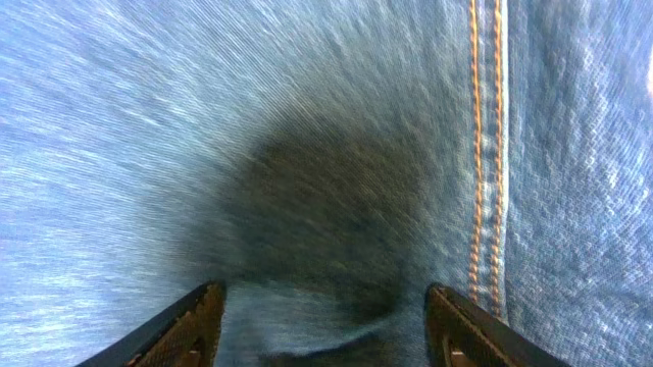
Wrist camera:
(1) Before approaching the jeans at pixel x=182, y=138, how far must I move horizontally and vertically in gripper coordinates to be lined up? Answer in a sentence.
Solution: Aligning the claw with the jeans at pixel x=182, y=138 in the gripper's frame takes 4.1 cm left and 4.3 cm up.
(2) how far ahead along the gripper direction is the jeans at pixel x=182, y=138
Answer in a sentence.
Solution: Along the tool axis, the jeans at pixel x=182, y=138 sits beyond the tool tip by 2.0 cm.
